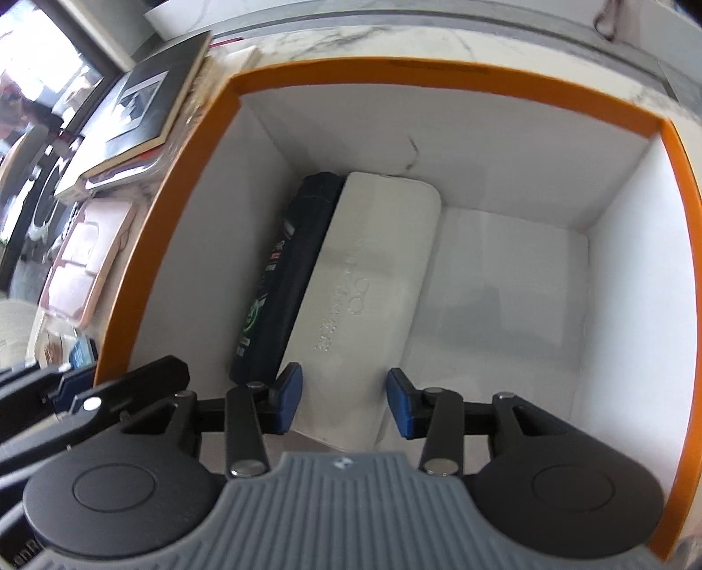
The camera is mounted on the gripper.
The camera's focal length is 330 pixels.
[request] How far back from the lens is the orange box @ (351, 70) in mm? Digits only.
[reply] 123
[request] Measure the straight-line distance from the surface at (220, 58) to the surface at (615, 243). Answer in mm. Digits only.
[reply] 437
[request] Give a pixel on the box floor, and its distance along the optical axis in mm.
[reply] (504, 298), 175 mm
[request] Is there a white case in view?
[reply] yes
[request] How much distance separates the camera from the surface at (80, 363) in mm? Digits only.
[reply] 239
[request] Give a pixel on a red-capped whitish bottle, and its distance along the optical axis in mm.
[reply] can't see any red-capped whitish bottle
